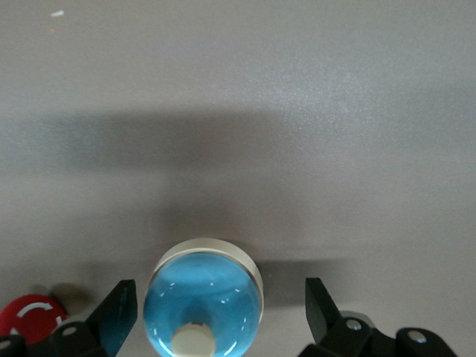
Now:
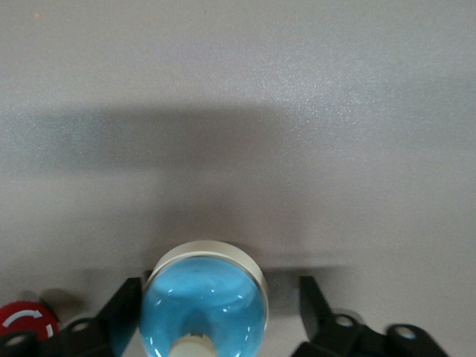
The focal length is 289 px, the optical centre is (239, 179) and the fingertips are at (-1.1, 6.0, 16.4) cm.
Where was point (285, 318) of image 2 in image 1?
[279, 311]
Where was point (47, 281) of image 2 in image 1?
[57, 276]
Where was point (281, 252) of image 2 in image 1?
[275, 249]
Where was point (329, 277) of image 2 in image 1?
[321, 273]
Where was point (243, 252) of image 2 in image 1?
[240, 249]
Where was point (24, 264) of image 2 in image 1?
[35, 260]
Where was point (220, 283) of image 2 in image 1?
[218, 277]
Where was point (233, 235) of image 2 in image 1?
[231, 233]
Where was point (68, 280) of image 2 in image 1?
[76, 275]
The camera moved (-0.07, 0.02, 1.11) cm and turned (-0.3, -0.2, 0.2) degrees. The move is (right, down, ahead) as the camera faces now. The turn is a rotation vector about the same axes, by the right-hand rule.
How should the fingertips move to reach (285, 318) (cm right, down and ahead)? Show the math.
In image 1: (279, 311)
Lens distortion: small
With the camera's turn undone = (279, 311) rotated by (0.3, 0.2, -0.2) degrees = (280, 309)
Parallax in y = 309 − 318 = -9 px, too small to triangulate
Depth by eye ≈ 15.2 cm
Right of the camera = (x − centre x) × depth ÷ focal length = (285 − 239) × 15.2 ÷ 289 = 2.4 cm
Down from the camera = (y − centre y) × depth ÷ focal length = (318 − 179) × 15.2 ÷ 289 = 7.3 cm
Offset = (right, down, depth) − fingertips = (2.4, 7.3, 15.2) − (-1.1, 6.0, 16.4) = (3.5, 1.3, -1.2) cm
Between the fingers? maybe
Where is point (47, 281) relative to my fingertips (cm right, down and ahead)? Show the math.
In image 1: (57, 276)
Lens distortion: small
With the camera's turn undone = (57, 276) rotated by (0.3, 0.2, -0.2) degrees = (59, 275)
Parallax in x = 59 − 47 = 12 px
Pixels from centre = 59 − 239 = -180 px
Depth = (focal length × move right − pixels from centre × move ahead) ÷ parallax = (289 × (-0.07) − (-180) × 1.11) ÷ 12 = (-20.23 − (-199.8)) ÷ 12 = 179.57 ÷ 12 = 15.0 cm
Right of the camera ≈ -10.1 cm
Down from the camera ≈ 5.4 cm
Offset = (right, down, depth) − fingertips = (-10.1, 5.4, 15.0) − (-1.1, 6.0, 16.4) = (-9.0, -0.6, -1.4) cm
Between the fingers? no
